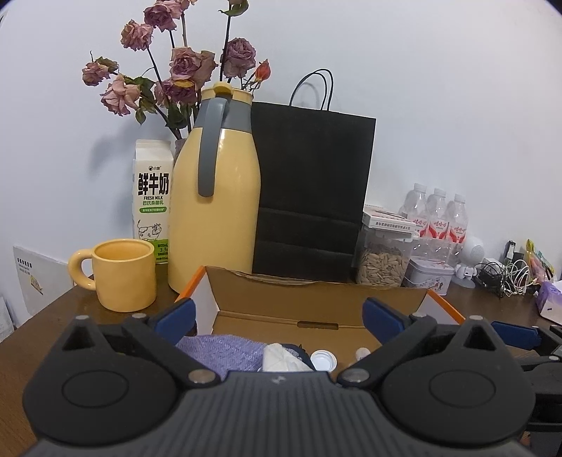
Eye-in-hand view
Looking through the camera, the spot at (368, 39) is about 0.484 m away.
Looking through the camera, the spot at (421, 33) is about 0.463 m away.
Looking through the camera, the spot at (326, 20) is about 0.475 m away.
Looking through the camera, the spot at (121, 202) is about 0.610 m away.
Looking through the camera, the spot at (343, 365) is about 0.277 m away.
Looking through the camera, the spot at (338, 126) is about 0.445 m away.
